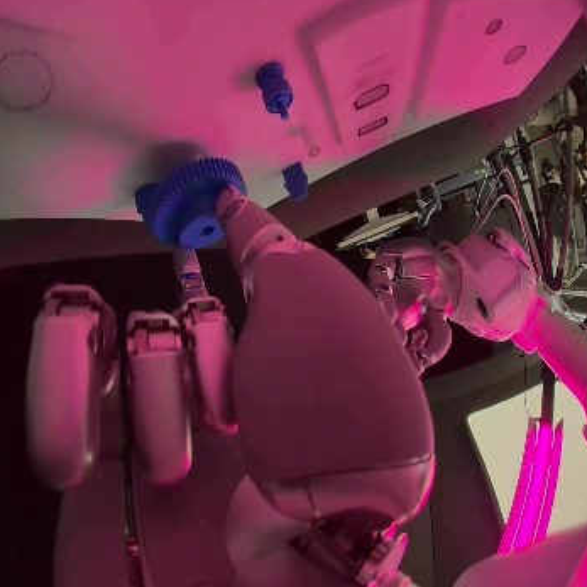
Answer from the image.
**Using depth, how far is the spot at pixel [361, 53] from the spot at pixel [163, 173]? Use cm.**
12.5 centimetres

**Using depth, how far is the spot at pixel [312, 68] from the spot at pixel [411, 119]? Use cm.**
12.4 centimetres

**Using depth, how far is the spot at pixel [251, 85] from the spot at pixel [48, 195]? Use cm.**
12.1 centimetres

